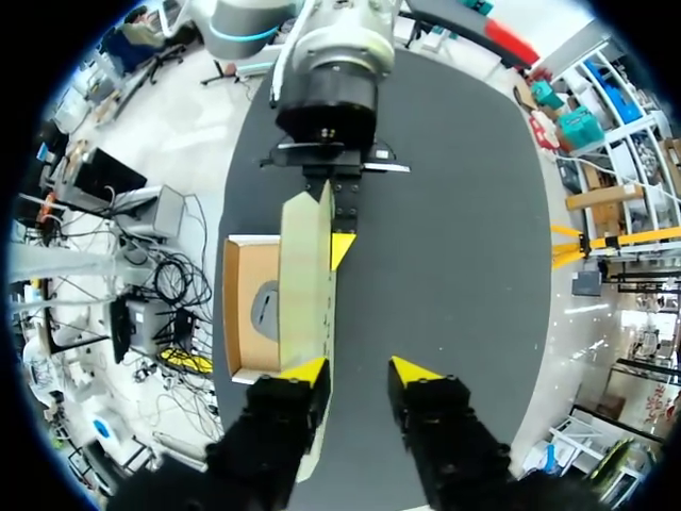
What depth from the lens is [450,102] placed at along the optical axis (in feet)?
1.174

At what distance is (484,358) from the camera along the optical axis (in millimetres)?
348

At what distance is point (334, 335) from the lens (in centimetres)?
31.1

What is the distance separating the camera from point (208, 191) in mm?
963

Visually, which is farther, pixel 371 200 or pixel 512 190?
pixel 512 190

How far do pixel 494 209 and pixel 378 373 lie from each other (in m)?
0.365

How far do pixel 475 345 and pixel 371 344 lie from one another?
194mm

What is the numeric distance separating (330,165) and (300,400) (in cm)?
16.5

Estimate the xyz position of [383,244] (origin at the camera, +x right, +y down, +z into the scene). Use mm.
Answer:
(41, -42, 325)

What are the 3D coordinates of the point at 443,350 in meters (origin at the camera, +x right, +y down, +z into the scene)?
(0.145, 0.129, 0.335)

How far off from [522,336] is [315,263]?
469 mm

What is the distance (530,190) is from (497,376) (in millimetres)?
429

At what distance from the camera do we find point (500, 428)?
0.359 meters

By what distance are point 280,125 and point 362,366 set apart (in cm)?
31.5

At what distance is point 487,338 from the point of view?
35.0 cm

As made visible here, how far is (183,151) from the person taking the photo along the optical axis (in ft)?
3.114

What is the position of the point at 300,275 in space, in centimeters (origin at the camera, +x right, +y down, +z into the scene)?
(-3.2, 0.1, 12.8)

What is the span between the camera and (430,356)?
331 millimetres

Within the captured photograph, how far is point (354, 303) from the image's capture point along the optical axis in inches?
12.45

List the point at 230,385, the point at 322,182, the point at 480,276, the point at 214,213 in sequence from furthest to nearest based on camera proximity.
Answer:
the point at 214,213, the point at 480,276, the point at 230,385, the point at 322,182

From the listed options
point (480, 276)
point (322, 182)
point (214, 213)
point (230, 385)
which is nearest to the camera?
point (322, 182)

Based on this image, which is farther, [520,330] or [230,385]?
[520,330]

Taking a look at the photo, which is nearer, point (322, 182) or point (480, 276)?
point (322, 182)
